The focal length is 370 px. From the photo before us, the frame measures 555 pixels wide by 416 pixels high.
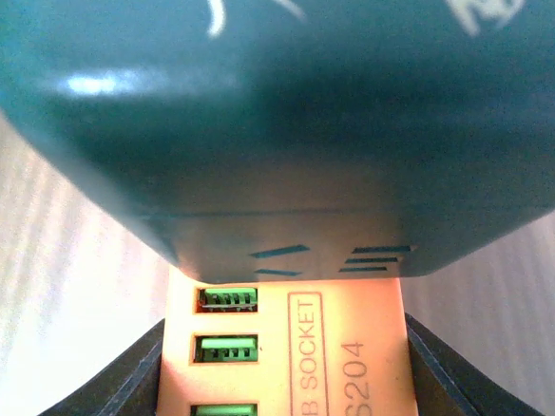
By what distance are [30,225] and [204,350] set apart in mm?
73

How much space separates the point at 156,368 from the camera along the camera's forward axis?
0.251 ft

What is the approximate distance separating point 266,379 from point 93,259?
0.07m

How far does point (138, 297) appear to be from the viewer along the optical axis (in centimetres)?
10.7

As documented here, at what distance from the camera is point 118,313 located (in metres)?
0.10

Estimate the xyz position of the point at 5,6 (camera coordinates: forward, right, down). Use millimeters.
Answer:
(37, -27, -20)

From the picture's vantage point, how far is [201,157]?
3.8cm

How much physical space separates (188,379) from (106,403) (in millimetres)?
19

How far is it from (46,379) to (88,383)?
1.73 inches

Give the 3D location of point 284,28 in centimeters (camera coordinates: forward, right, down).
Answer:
(3.5, 0.1, -1.7)

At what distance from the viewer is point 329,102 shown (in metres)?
0.03

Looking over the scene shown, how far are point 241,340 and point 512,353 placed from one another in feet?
0.26

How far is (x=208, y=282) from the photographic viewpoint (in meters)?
0.08

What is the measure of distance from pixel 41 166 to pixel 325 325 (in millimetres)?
105

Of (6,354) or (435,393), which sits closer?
(435,393)

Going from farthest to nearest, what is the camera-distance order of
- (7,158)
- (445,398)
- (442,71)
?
(7,158) > (445,398) > (442,71)

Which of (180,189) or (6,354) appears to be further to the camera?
(6,354)

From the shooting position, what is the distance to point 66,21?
3.6cm

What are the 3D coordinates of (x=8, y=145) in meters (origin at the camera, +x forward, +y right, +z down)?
(0.125, -0.090, -0.021)

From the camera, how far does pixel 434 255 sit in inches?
2.69

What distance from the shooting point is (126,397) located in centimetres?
6.4

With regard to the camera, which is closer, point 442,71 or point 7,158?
point 442,71

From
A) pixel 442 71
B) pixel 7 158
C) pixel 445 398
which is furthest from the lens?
pixel 7 158
